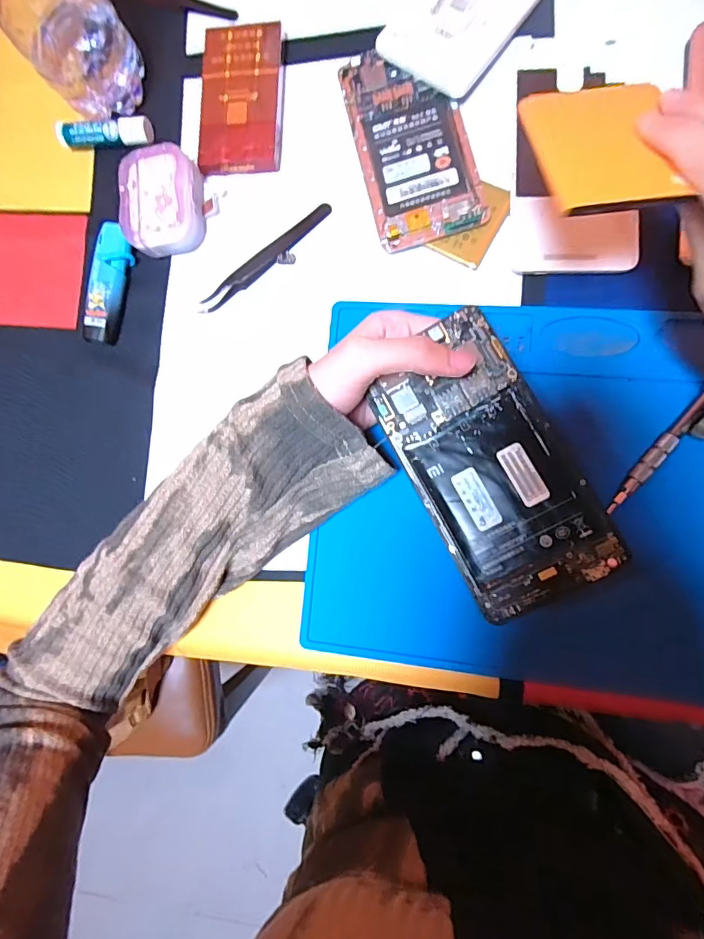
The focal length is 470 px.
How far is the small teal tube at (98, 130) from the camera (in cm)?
33.8
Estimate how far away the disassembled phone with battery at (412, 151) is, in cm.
30.6
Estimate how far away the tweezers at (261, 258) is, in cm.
31.6
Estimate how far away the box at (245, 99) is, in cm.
32.5
